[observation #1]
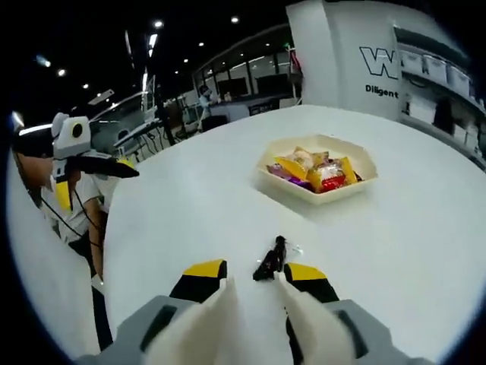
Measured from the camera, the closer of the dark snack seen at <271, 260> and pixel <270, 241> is the dark snack seen at <271, 260>.
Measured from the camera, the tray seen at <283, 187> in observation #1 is 22.4 cm away.
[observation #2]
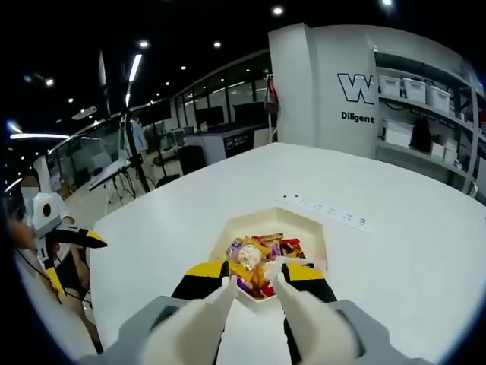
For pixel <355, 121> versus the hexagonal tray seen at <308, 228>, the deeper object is pixel <355, 121>.
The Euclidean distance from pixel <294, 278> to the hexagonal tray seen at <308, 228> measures 24.5 cm.
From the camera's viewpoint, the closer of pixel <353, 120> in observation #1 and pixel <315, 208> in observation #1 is pixel <315, 208> in observation #1.
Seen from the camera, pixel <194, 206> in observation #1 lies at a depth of 24.7 cm.
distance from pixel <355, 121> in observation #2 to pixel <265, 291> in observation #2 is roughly 253.2 cm
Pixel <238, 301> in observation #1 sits 12.1 cm from the camera.
